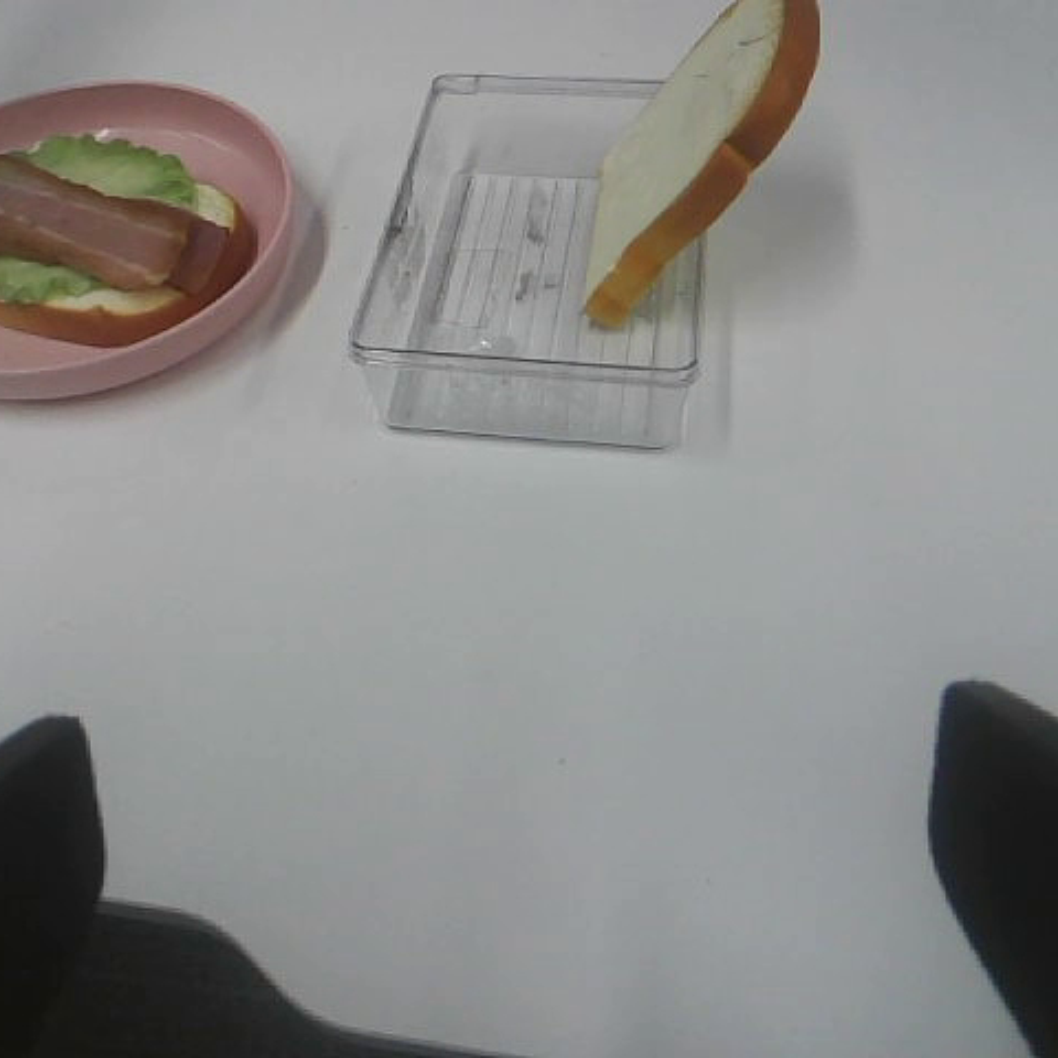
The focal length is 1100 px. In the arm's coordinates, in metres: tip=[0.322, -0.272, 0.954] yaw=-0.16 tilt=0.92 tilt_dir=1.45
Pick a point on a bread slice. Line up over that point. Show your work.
Bread slice: at (715, 120)
Going straight down, the gripper lands at: (525, 1020)
Offset right in the picture ≈ 0.080 m
Offset up in the picture ≈ 0.302 m
Picture right, in the arm's axes = (cos(yaw), sin(yaw)) = (cos(-0.16), sin(-0.16)) = (0.987, -0.159)
Picture up, in the arm's axes = (-sin(yaw), cos(yaw)) = (0.159, 0.987)
Move = offset right × picture right + offset up × picture up = 0.080 × (0.987, -0.159) + 0.302 × (0.159, 0.987) = (0.127, 0.285) m
Target = tip + move = (0.322, -0.272) + (0.127, 0.285) = (0.449, 0.013) m
Length of the move = √(0.127² + 0.285²) = 0.312 m
Lined up to begin with (within 0.02 m)? 0.312 ≥ 0.02, so no
